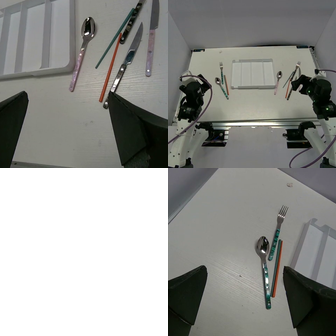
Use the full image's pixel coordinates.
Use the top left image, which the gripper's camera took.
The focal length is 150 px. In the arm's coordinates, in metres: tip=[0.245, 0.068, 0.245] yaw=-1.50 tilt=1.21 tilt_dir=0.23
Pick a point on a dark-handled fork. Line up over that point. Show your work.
Dark-handled fork: pixel (136, 12)
Spot straight below the gripper: (109, 111)
Error right in the picture ≈ 0.089 m
Error up in the picture ≈ 0.245 m
Picture right, in the arm's axes = (cos(yaw), sin(yaw)) = (cos(-1.50), sin(-1.50)) = (0.071, -0.997)
Picture up, in the arm's axes = (-sin(yaw), cos(yaw)) = (0.997, 0.071)
Move = error right · picture right + error up · picture up = 0.089 · (0.071, -0.997) + 0.245 · (0.997, 0.071) = (0.251, -0.071) m
Goal = tip + move = (0.245, 0.068) + (0.251, -0.071) = (0.496, -0.003) m
Length of the move = √(0.251² + (-0.071)²) = 0.261 m
Lined up before the move (within 0.02 m)? 0.261 ≥ 0.02, so no
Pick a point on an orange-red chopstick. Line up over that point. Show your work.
Orange-red chopstick: pixel (109, 72)
Spot straight below the gripper: (109, 111)
Error right in the picture ≈ 0.008 m
Error up in the picture ≈ 0.095 m
Picture right, in the arm's axes = (cos(yaw), sin(yaw)) = (cos(-1.50), sin(-1.50)) = (0.071, -0.997)
Picture up, in the arm's axes = (-sin(yaw), cos(yaw)) = (0.997, 0.071)
Move = error right · picture right + error up · picture up = 0.008 · (0.071, -0.997) + 0.095 · (0.997, 0.071) = (0.095, -0.001) m
Goal = tip + move = (0.245, 0.068) + (0.095, -0.001) = (0.340, 0.067) m
Length of the move = √(0.095² + (-0.001)²) = 0.095 m
Lined up before the move (within 0.02 m)? 0.095 ≥ 0.02, so no
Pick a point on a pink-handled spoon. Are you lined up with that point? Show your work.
Pink-handled spoon: pixel (81, 49)
Spot straight below the gripper: (109, 111)
Error right in the picture ≈ -0.061 m
Error up in the picture ≈ 0.169 m
Picture right, in the arm's axes = (cos(yaw), sin(yaw)) = (cos(-1.50), sin(-1.50)) = (0.071, -0.997)
Picture up, in the arm's axes = (-sin(yaw), cos(yaw)) = (0.997, 0.071)
Move = error right · picture right + error up · picture up = -0.061 · (0.071, -0.997) + 0.169 · (0.997, 0.071) = (0.164, 0.073) m
Goal = tip + move = (0.245, 0.068) + (0.164, 0.073) = (0.409, 0.141) m
Length of the move = √(0.164² + 0.073²) = 0.180 m
Lined up (within 0.02 m)? 0.180 ≥ 0.02, so no
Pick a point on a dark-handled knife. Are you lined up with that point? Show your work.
Dark-handled knife: pixel (125, 62)
Spot straight below the gripper: (109, 111)
Error right in the picture ≈ 0.049 m
Error up in the picture ≈ 0.115 m
Picture right, in the arm's axes = (cos(yaw), sin(yaw)) = (cos(-1.50), sin(-1.50)) = (0.071, -0.997)
Picture up, in the arm's axes = (-sin(yaw), cos(yaw)) = (0.997, 0.071)
Move = error right · picture right + error up · picture up = 0.049 · (0.071, -0.997) + 0.115 · (0.997, 0.071) = (0.118, -0.041) m
Goal = tip + move = (0.245, 0.068) + (0.118, -0.041) = (0.363, 0.027) m
Length of the move = √(0.118² + (-0.041)²) = 0.125 m
Lined up (within 0.02 m)? 0.125 ≥ 0.02, so no
